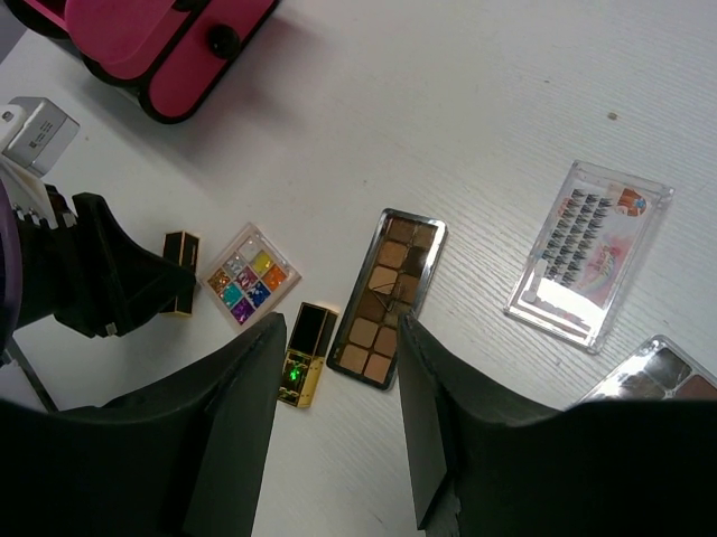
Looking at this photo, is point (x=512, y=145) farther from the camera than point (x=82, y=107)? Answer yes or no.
No
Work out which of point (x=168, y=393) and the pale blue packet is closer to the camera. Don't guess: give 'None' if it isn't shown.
None
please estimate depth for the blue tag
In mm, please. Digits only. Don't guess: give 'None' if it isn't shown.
None
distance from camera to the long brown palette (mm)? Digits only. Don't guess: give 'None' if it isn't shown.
326
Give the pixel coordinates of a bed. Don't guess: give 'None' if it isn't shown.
None
